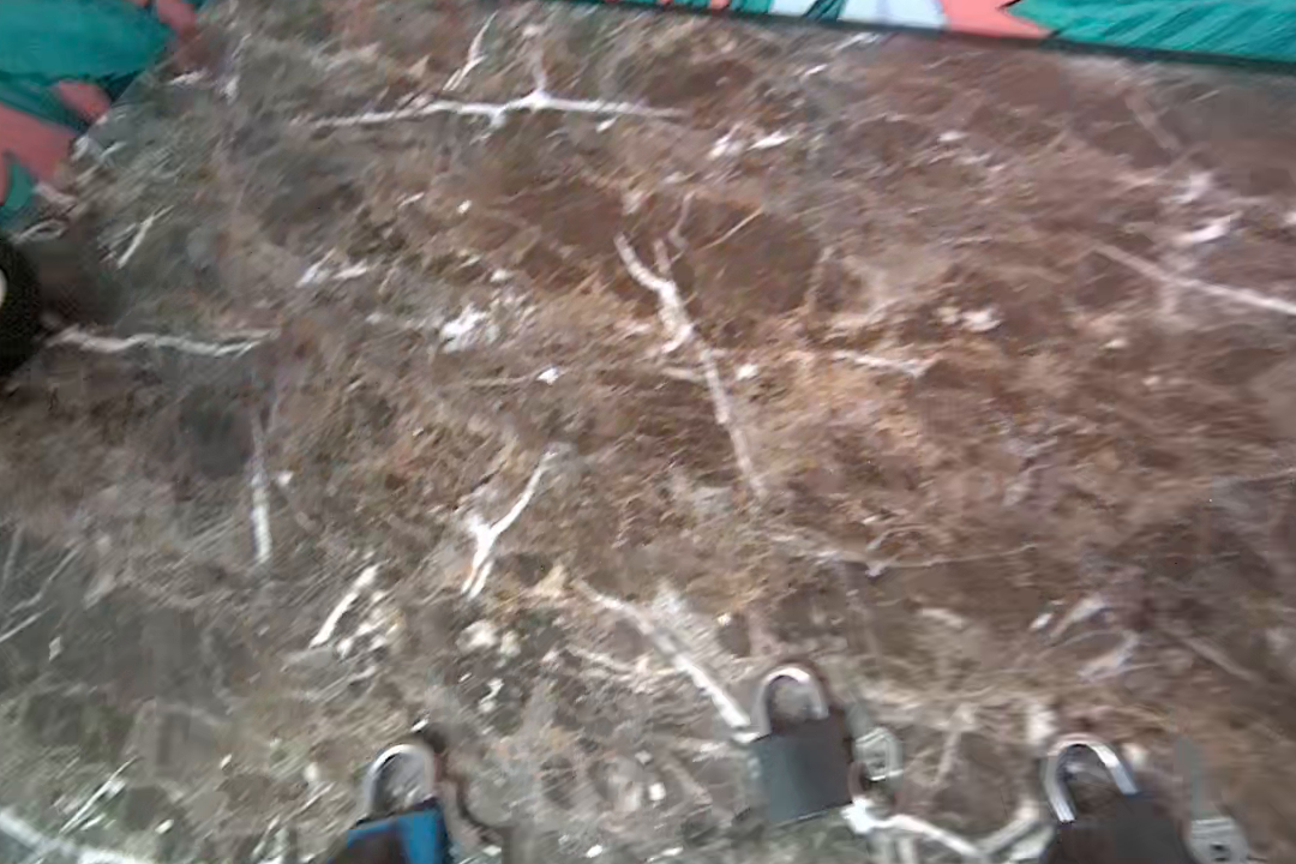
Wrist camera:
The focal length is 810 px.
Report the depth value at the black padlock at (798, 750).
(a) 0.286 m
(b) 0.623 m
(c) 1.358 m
a

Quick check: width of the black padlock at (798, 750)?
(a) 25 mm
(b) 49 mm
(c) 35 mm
c

